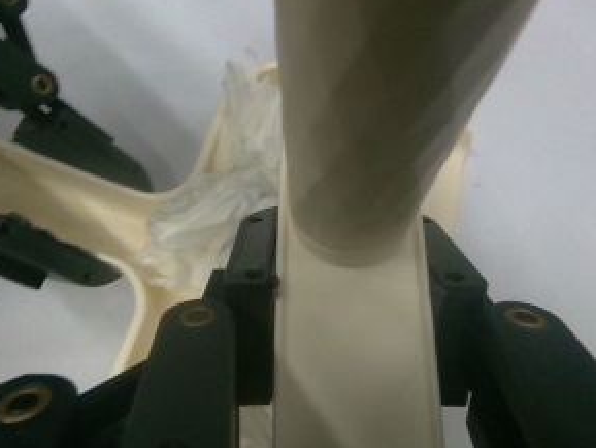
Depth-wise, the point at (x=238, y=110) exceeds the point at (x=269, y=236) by six centimetres.
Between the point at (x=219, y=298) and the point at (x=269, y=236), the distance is two centimetres.
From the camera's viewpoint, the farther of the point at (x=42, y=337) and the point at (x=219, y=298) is the point at (x=42, y=337).
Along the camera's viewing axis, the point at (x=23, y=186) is fourteen centimetres out.
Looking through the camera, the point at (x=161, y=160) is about nineteen centimetres away.
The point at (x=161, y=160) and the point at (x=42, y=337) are eight centimetres apart.
